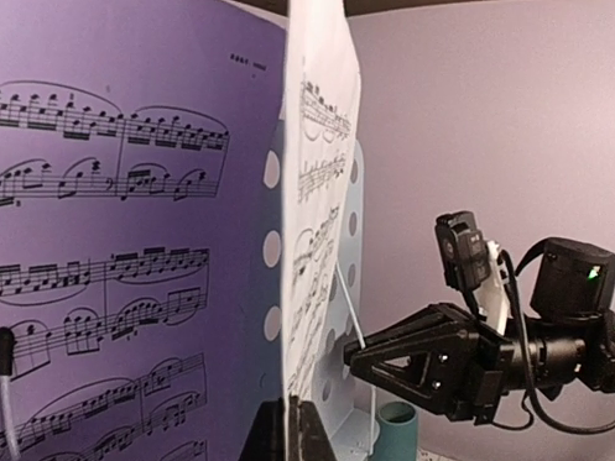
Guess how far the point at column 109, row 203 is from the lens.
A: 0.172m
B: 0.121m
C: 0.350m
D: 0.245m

B: 0.121m

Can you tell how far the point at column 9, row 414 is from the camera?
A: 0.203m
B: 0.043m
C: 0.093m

C: 0.093m

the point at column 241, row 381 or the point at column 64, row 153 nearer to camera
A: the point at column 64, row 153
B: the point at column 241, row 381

A: the point at column 64, row 153

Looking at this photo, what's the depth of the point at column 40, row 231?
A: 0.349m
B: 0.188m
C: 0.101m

C: 0.101m

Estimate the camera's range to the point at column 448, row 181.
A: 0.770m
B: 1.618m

A: 0.770m

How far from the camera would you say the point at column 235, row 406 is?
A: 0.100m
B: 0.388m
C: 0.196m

C: 0.196m

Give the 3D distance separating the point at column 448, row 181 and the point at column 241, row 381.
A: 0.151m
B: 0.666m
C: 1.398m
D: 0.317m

B: 0.666m

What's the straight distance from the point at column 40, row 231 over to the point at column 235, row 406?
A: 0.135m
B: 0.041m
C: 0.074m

A: 0.135m

